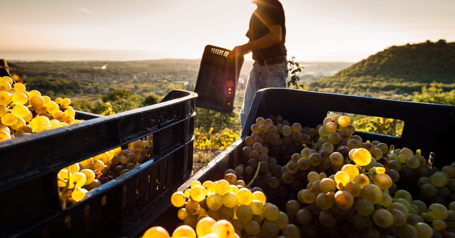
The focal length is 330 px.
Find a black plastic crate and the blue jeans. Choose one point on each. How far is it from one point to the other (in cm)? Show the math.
Black plastic crate: at (217, 79), depth ≈ 241.3 cm
Blue jeans: at (262, 82), depth ≈ 226.7 cm
Offset in the image plane ≈ 31.5 cm
Depth offset = 241.3 - 226.7 = 14.6 cm
Straight-line distance = sqrt(offset in the image plane^2 + depth offset^2) = sqrt(31.5^2 + 14.6^2) = 34.7 cm
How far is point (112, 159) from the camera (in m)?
1.07
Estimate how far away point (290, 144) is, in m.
1.17
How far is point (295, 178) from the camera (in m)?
1.02
